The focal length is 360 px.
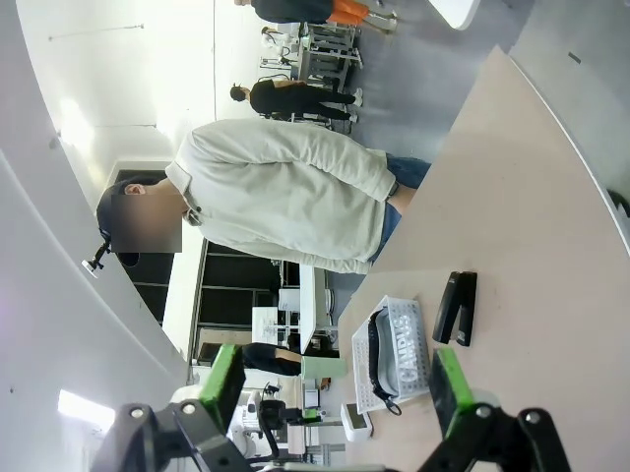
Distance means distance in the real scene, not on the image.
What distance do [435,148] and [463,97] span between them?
0.457 metres

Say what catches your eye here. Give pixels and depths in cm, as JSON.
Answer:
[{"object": "pale green cup", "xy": [323, 367], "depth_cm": 123.6}]

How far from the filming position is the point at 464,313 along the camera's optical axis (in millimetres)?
509

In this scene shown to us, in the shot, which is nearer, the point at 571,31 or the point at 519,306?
the point at 519,306

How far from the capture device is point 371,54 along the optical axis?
3830mm

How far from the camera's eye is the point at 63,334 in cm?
201.0

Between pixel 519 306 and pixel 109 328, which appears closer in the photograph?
pixel 519 306

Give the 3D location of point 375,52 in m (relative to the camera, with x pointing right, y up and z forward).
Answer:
(0.702, 2.220, 3.684)

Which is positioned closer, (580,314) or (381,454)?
(580,314)

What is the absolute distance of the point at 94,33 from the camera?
128.52 inches

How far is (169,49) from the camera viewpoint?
3.747 meters

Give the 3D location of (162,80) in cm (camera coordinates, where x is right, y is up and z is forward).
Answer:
(-201.3, 215.8, 405.4)

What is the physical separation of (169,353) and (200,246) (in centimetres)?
177.8

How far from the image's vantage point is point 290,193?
0.959 m

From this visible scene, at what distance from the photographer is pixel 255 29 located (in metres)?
3.773

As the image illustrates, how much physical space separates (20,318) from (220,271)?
12.374 feet

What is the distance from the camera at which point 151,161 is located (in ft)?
16.656

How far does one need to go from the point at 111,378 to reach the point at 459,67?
144.41 inches
